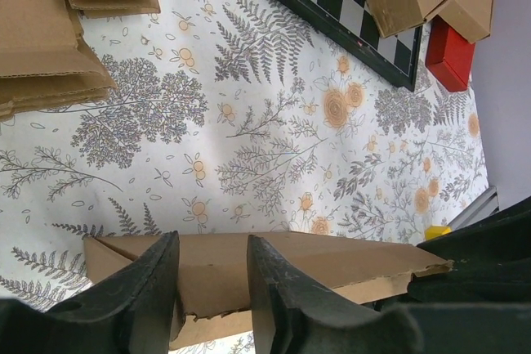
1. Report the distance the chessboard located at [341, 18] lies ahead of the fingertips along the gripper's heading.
12.3 inches more.
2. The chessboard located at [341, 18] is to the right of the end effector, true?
Yes.
